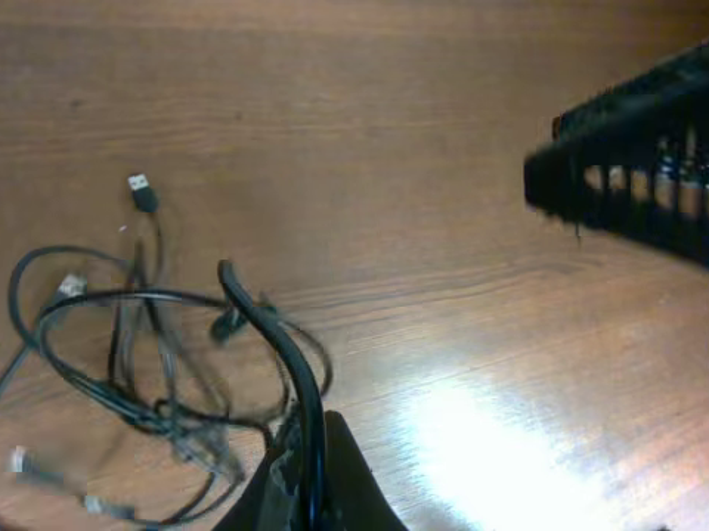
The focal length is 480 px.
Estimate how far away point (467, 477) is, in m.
0.46
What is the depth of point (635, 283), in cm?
57.8
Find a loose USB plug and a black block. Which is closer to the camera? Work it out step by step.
Loose USB plug: pixel (141, 191), depth ~ 36.9 cm
Black block: pixel (678, 162), depth ~ 18.7 cm
Depths: 18.7 < 36.9
Answer: black block
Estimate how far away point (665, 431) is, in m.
0.57
